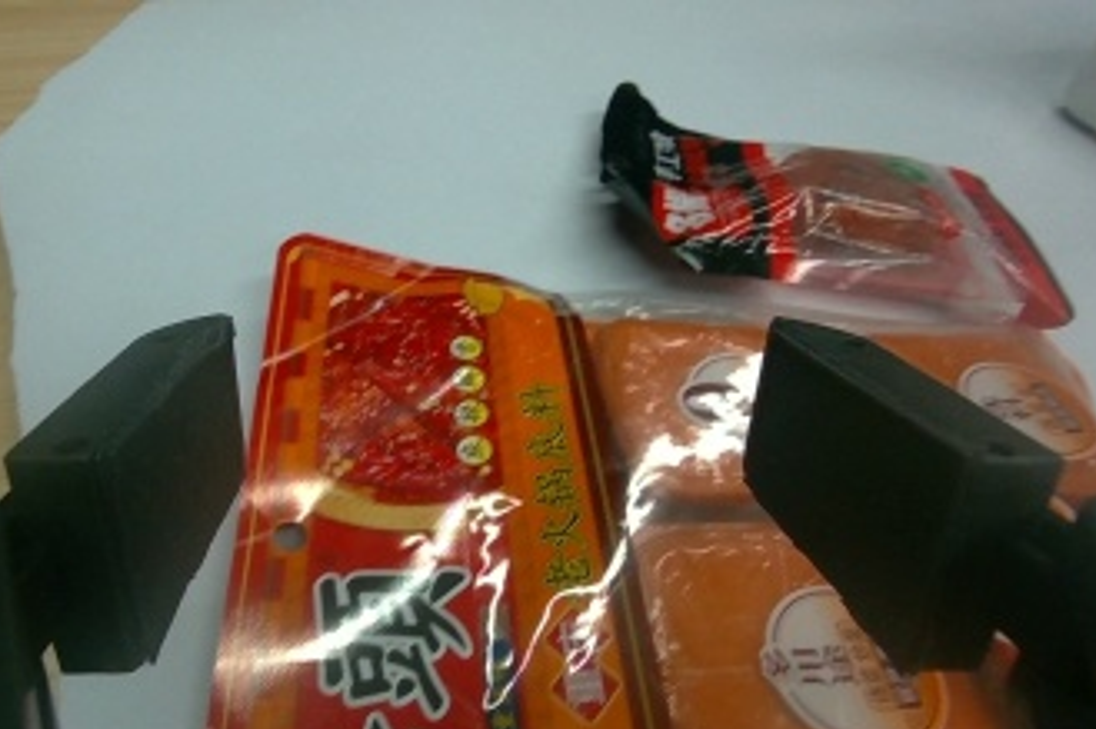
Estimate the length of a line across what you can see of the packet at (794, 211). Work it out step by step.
Physical span ≈ 15.5 cm
Edges: (600, 160), (1054, 279)
Span in the image = √((1054 - 600)² + (279 - 160)²) = 469 px
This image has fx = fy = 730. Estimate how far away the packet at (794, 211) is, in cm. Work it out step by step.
Depth = focal length × physical span / span in the image = 730 × 15.5 / 469 = 24.1 cm
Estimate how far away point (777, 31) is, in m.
0.400
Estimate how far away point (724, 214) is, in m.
0.247
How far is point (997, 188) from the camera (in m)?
0.319
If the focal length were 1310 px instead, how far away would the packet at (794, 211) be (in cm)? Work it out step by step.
Depth = focal length × physical span / span in the image = 1310 × 15.5 / 469 = 43.3 cm
